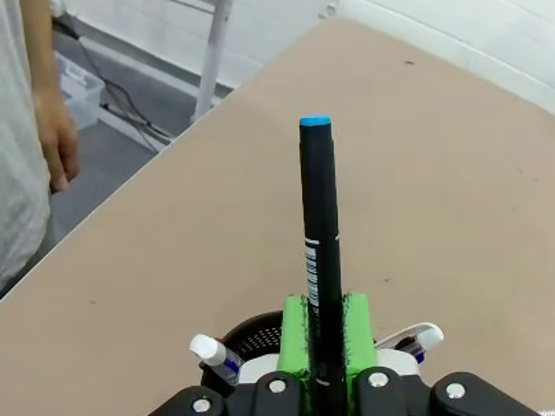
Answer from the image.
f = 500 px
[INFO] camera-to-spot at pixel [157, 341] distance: 28.3 cm
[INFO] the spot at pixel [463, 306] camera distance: 35.3 cm
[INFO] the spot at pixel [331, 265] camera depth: 12.9 cm
